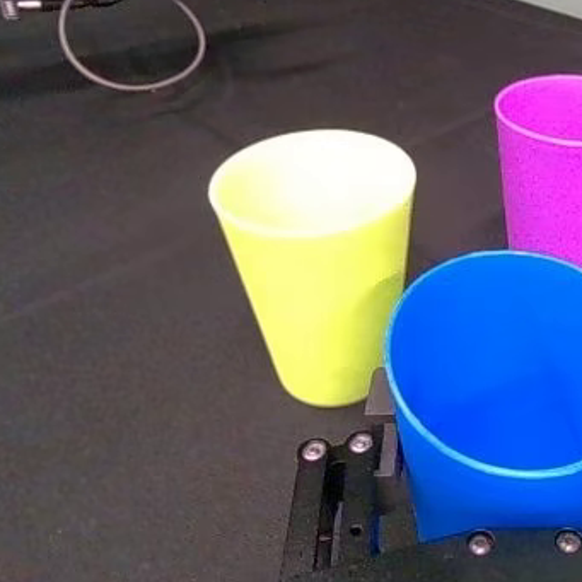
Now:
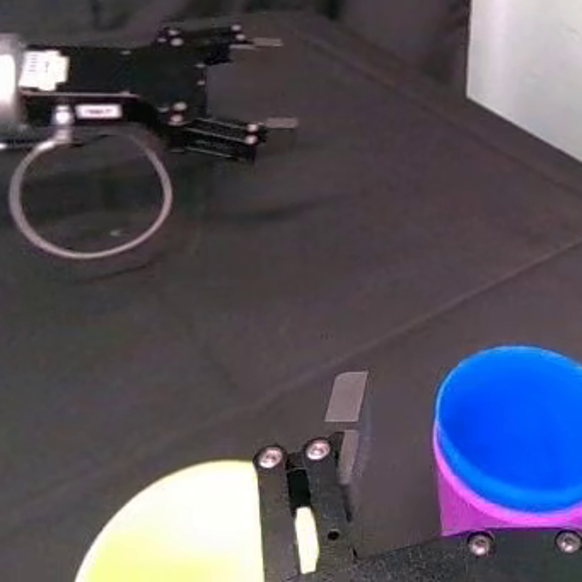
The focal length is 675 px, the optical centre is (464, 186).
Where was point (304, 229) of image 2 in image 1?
[330, 76]
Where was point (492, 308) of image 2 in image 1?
hidden
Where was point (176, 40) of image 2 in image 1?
out of view
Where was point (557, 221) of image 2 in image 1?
[566, 57]
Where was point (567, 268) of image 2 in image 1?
hidden
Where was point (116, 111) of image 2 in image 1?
out of view
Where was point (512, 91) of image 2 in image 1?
hidden
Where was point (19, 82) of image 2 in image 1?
out of view
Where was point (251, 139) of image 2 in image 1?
out of view
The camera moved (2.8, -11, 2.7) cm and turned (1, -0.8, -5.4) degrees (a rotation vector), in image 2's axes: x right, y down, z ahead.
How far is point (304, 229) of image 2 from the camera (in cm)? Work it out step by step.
Match in image 1: (330, 76)
Lens distortion: small
Without the rotation = (330, 76) rotated by (-1, 0.8, 5.4) degrees = (350, 77)
Shift in y = 77 - 229 = -152 px
Pixels from centre = 77 - 186 = -109 px
Depth = (focal length · move down - pixels from centre · move ahead) / shift = (675 · (-11) - (-109) · 2.7) / (-152) = (-7425 - (-294.3)) / (-152) = -7130.7 / (-152) = 46.9 cm
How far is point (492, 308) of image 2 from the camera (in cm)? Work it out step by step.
Match in image 1: hidden, so can't triangulate
Depth ≈ 41.5 cm
